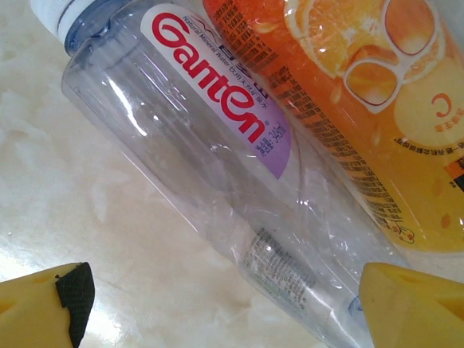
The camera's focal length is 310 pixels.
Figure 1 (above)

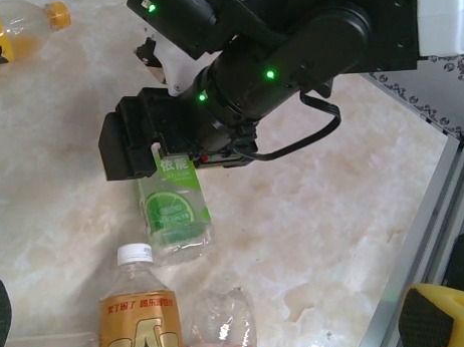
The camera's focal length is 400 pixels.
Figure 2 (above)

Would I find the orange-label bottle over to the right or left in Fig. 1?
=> right
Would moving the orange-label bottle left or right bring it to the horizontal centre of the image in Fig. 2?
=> right
